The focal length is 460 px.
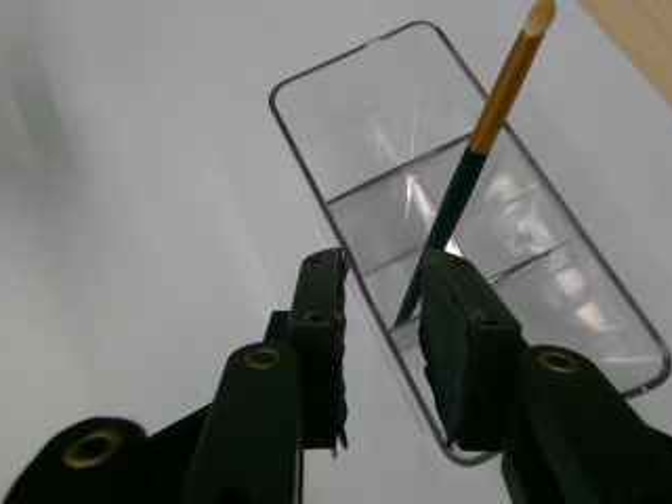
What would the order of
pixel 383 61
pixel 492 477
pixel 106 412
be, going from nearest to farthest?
pixel 383 61 → pixel 492 477 → pixel 106 412

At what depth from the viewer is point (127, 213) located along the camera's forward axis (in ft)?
0.844

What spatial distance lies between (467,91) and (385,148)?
9.8 cm

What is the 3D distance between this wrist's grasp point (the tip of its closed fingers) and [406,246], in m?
0.122

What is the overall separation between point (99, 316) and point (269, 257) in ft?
0.312

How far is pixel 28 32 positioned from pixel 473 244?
32.3 centimetres

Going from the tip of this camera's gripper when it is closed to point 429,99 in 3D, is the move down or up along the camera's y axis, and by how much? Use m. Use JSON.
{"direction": "up", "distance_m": 0.071}

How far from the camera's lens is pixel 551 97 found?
0.252m

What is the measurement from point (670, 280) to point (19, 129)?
376mm

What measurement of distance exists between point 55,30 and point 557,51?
32.2 centimetres

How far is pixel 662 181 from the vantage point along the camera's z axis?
232 mm

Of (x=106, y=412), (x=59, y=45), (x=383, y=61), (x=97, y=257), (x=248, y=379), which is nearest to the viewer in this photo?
(x=248, y=379)

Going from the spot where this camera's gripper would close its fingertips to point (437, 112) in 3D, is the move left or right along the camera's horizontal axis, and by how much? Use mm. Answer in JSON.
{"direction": "right", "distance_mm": 35}

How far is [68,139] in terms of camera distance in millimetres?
278

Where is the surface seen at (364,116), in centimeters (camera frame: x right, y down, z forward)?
(1.2, -5.5, 18.5)

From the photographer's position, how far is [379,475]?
20.1 cm

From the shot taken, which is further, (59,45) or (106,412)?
(59,45)

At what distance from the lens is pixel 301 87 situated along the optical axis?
0.149 m

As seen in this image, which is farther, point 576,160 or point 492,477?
point 576,160

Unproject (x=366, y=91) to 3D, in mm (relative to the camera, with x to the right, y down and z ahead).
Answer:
(11, -60, 169)

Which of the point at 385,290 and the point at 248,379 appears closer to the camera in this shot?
the point at 248,379

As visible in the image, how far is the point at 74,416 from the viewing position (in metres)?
0.225

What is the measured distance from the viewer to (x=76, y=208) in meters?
0.262

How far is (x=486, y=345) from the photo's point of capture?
0.070m

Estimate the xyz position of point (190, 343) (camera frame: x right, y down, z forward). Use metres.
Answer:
(-0.073, 0.046, 0.229)

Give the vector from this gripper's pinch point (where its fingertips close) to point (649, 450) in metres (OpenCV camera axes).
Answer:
(0.026, 0.016, -0.061)

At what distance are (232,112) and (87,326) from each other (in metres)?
0.143
